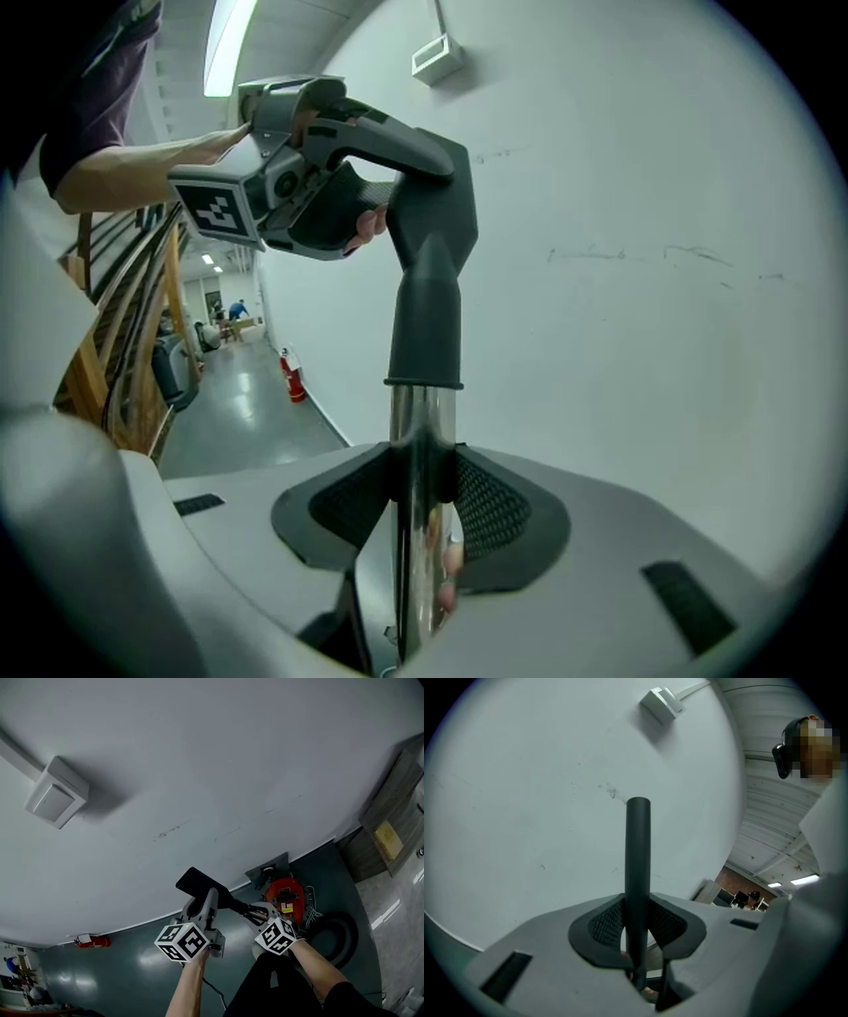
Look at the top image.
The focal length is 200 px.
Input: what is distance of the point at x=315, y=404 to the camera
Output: 117.8 centimeters
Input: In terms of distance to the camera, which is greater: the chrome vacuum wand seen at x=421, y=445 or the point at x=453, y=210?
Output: the point at x=453, y=210
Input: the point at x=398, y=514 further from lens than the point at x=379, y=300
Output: nope
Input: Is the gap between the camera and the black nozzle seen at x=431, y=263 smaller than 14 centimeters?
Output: yep
